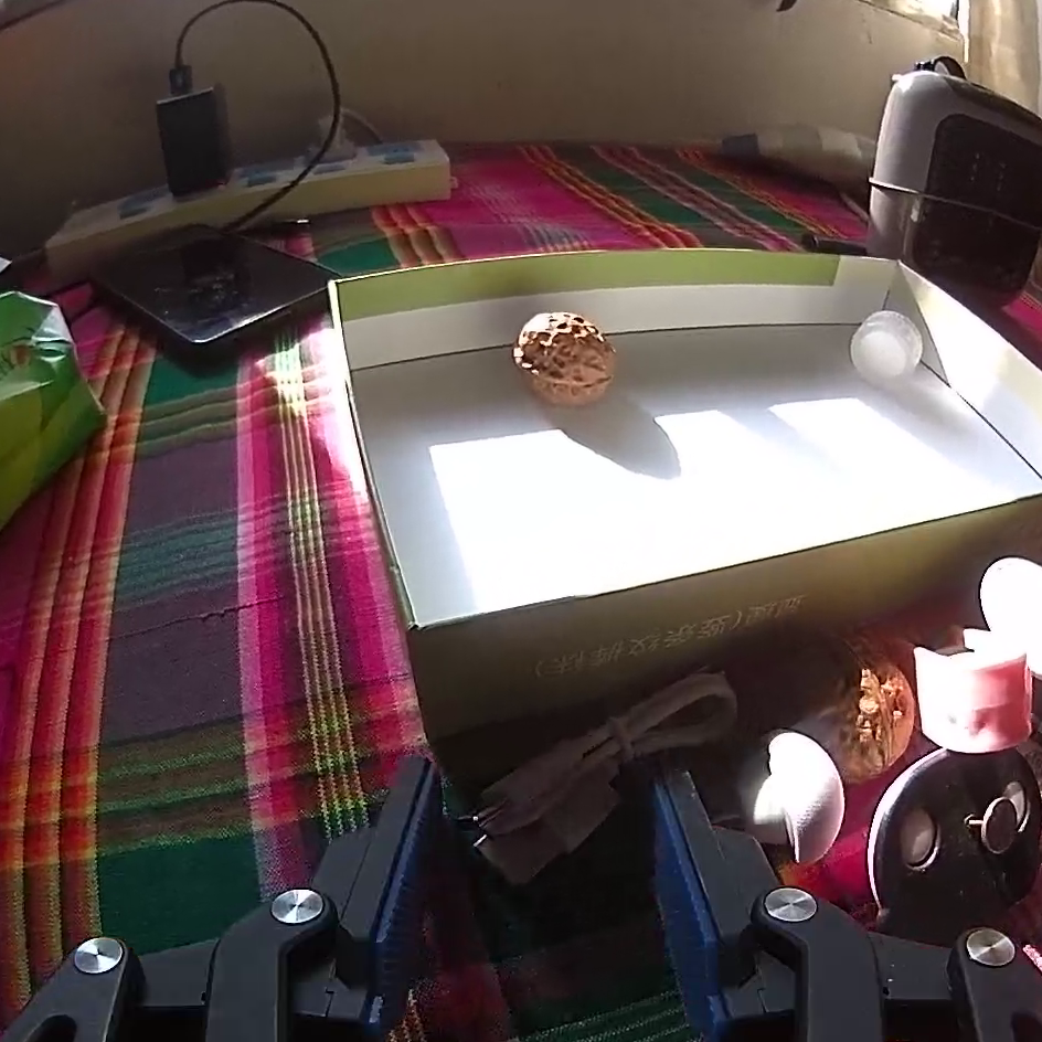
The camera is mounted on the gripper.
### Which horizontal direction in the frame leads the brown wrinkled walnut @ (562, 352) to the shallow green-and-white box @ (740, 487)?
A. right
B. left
A. right

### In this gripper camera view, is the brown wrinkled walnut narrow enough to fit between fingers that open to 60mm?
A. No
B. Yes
B. Yes

